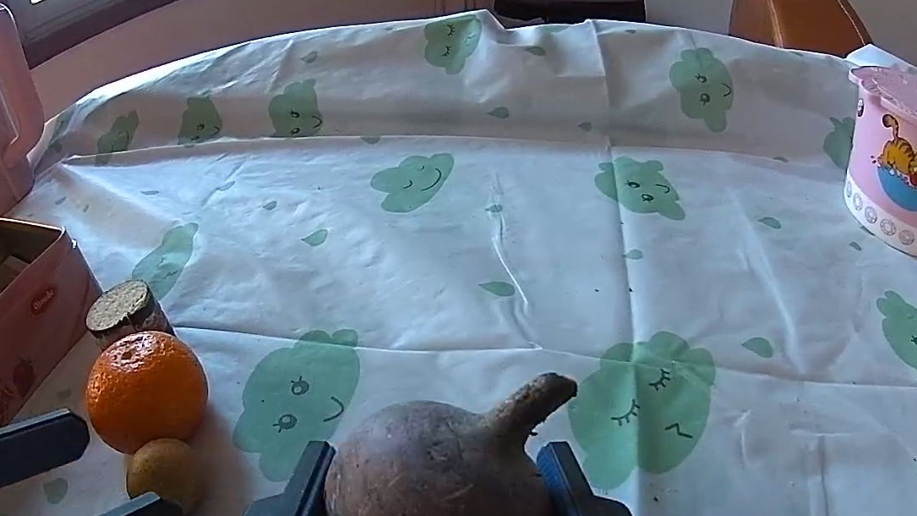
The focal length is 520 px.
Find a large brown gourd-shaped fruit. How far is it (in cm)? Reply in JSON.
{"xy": [434, 495], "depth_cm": 8.6}
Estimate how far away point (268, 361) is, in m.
0.194
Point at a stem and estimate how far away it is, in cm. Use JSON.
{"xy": [519, 414], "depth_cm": 9.6}
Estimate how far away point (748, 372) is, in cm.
16.2
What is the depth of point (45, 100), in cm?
89.5
